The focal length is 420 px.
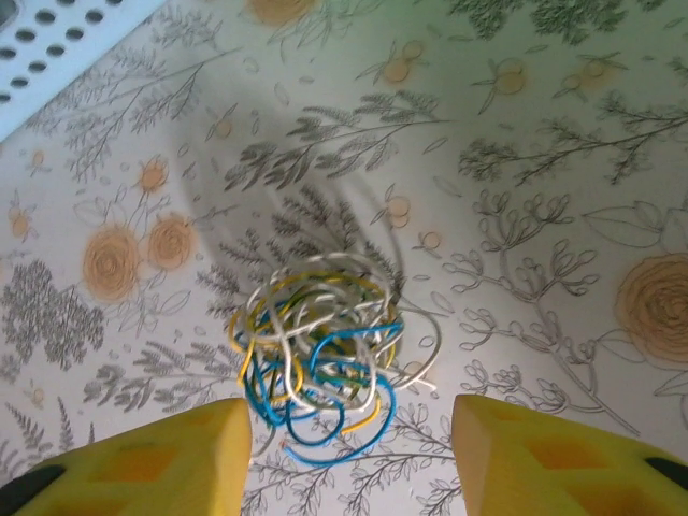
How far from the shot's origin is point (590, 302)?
0.504 ft

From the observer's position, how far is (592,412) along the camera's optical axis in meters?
0.15

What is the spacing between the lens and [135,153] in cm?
22.7

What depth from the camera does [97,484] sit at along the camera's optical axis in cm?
5.9

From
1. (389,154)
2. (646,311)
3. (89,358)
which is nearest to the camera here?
(646,311)

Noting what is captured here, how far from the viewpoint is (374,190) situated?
7.20 inches

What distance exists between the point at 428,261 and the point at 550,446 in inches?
4.20

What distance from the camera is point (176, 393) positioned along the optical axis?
210mm

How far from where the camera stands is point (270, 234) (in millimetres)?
198

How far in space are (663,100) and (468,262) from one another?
90 mm

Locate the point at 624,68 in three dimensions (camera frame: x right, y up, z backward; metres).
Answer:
(0.103, 0.071, -0.155)

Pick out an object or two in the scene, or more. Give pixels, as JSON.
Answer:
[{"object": "cables", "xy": [323, 360]}]

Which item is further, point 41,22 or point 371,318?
point 41,22

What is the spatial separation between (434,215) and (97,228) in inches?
7.33

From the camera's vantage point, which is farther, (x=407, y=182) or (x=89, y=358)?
(x=89, y=358)

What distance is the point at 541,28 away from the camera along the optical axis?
16.5 centimetres

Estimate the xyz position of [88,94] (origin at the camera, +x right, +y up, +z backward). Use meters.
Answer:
(-0.150, 0.095, -0.241)

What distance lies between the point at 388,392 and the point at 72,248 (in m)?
0.20
